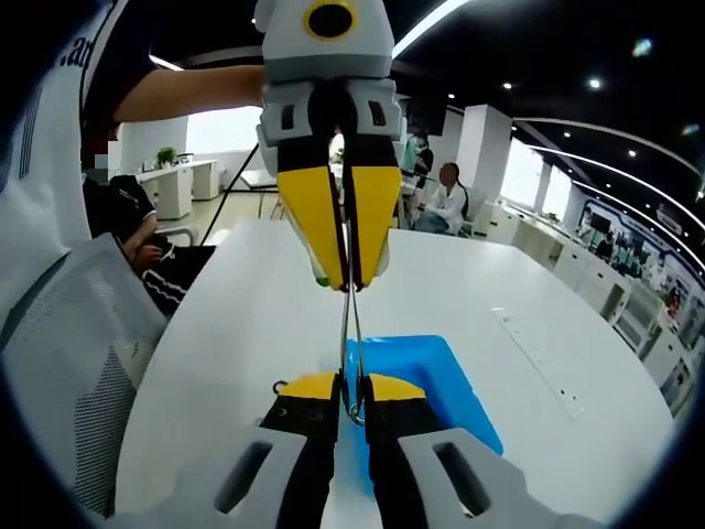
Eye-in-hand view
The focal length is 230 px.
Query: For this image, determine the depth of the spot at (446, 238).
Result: 811 millimeters from the camera.
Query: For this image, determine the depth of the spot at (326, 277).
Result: I'd estimate 79 millimeters.
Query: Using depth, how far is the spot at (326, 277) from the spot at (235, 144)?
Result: ~4695 millimeters
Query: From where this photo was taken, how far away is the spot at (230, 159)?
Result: Looks like 3609 millimeters.
